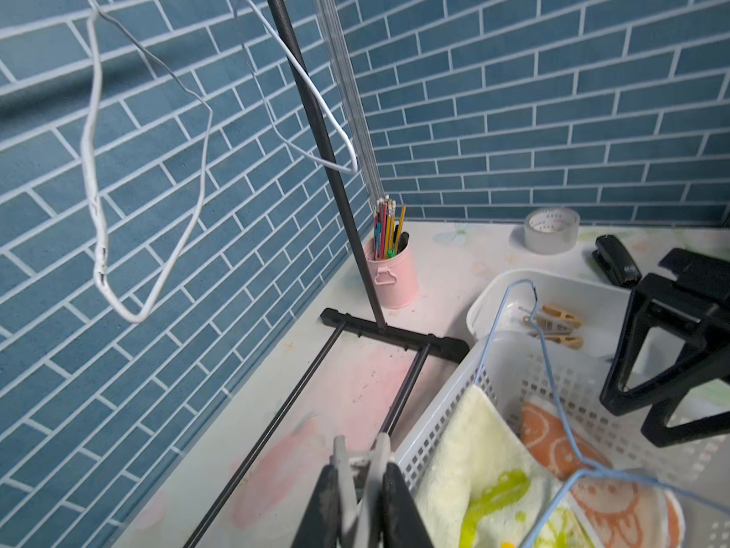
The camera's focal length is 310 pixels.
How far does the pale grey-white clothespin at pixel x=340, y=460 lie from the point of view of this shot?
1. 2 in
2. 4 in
2
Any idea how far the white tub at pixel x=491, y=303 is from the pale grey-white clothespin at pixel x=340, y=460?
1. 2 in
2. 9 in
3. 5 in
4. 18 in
4
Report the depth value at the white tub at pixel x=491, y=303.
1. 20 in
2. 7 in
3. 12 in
1
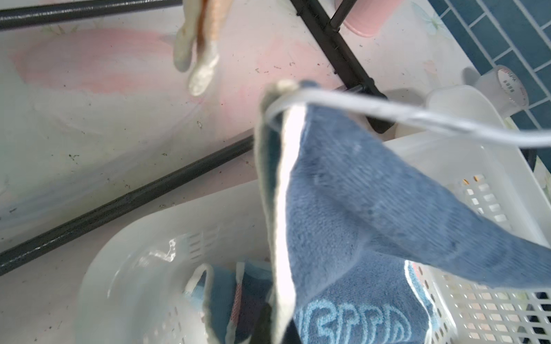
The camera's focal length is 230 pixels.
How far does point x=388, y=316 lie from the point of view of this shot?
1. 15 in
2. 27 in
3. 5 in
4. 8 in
4
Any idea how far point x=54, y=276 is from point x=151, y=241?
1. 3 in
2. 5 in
2
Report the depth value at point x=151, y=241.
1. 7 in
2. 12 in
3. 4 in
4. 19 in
3
